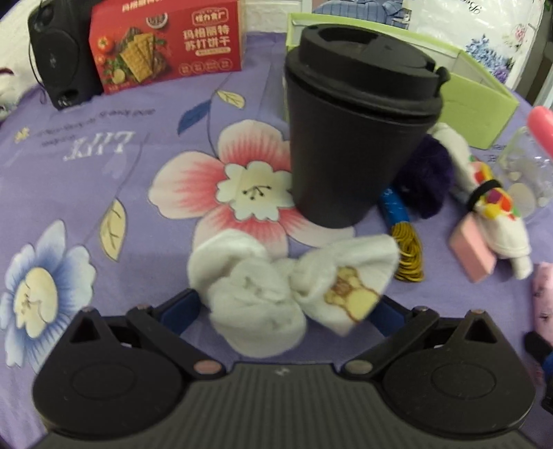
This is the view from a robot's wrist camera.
Measured from the camera, pixel 156,160 is 8.2 inches away.
Measured from the camera, the knotted white cloth at 290,280 is 4.8 inches away.
Measured from the camera, pixel 229,210 is 7.1 inches away.
Measured from the camera, pixel 205,422 is 1.6 inches away.
Measured from the camera, pixel 111,117 is 9.9 inches away.
Measured from the camera, pixel 73,163 is 8.2 inches away.
The vector from pixel 162,107 to the knotted white cloth at 290,280 has a length of 10.4 inches.
